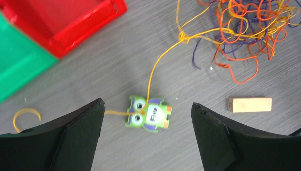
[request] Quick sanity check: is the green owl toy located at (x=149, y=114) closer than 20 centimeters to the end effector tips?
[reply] yes
